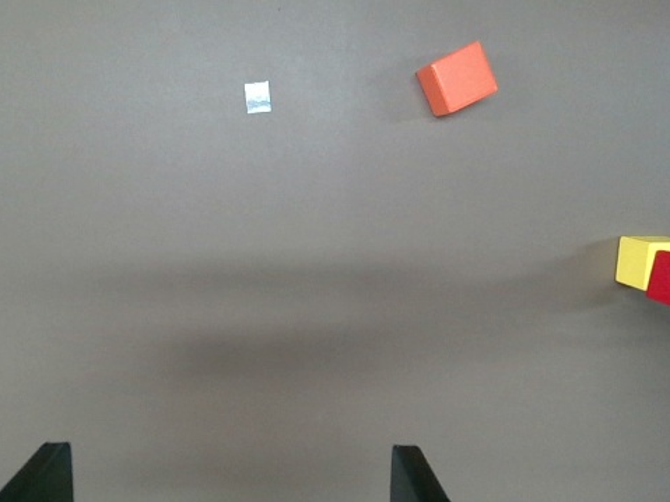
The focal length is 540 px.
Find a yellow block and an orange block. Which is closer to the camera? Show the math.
Yellow block: at (637, 252), depth ≈ 54.9 cm
Orange block: at (460, 79), depth ≈ 49.7 cm
Compare the depths: 49.7 < 54.9
Answer: orange block
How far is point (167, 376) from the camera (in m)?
0.594
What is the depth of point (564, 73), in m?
0.544
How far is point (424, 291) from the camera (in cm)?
58.1
